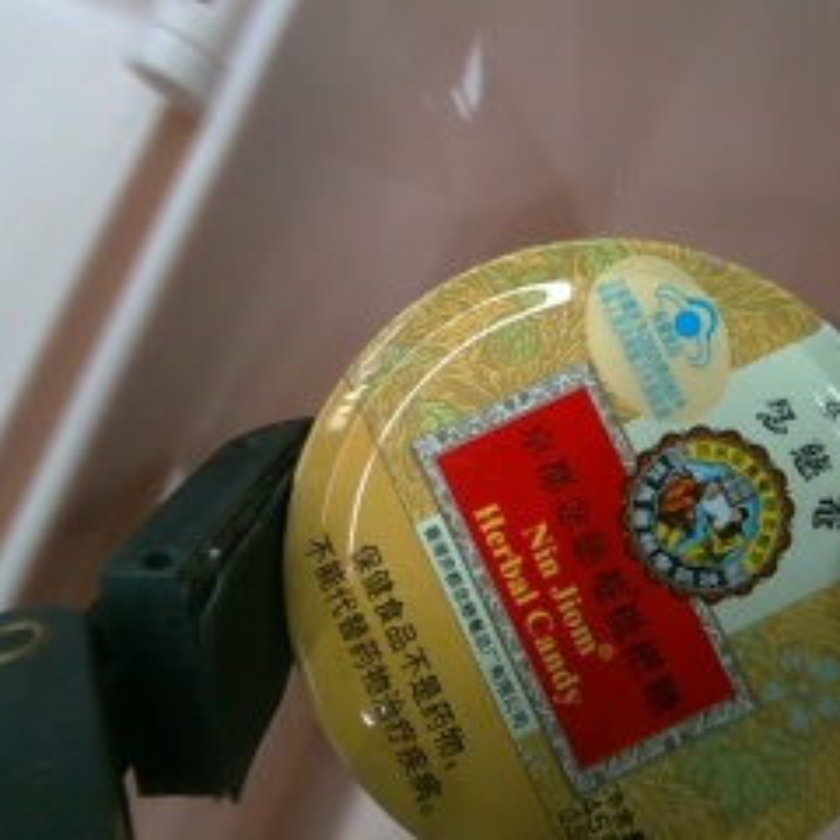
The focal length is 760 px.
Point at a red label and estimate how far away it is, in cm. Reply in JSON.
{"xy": [621, 652], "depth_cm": 7.5}
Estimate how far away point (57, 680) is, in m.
0.057
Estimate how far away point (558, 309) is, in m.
0.079
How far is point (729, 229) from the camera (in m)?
0.158
